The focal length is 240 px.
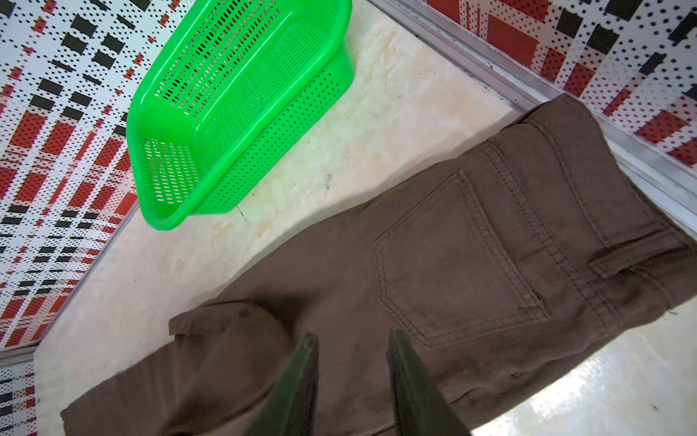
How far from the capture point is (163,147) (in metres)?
0.42

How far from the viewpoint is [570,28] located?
0.730ft

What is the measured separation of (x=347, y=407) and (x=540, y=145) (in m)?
0.30

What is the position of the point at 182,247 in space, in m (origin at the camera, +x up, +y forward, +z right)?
(-0.055, 0.446, -0.304)

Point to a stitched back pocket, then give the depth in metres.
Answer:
(452,257), 0.239 metres

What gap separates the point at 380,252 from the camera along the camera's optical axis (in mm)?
273

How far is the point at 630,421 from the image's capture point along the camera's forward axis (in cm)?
18.3

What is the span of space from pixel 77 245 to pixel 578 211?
918 mm

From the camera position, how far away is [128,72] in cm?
43.0

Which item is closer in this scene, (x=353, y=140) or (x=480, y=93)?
(x=480, y=93)

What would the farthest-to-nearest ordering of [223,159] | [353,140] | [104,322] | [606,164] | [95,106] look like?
[104,322], [95,106], [353,140], [223,159], [606,164]

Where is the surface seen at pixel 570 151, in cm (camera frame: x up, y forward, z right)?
(5.0, 20.2, 18.4)

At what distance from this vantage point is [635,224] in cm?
18.0

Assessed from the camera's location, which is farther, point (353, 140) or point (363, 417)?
point (353, 140)

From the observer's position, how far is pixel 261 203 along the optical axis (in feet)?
1.25

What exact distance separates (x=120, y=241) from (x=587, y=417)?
31.00 inches

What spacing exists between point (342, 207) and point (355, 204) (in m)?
0.02

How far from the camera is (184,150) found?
0.46 m
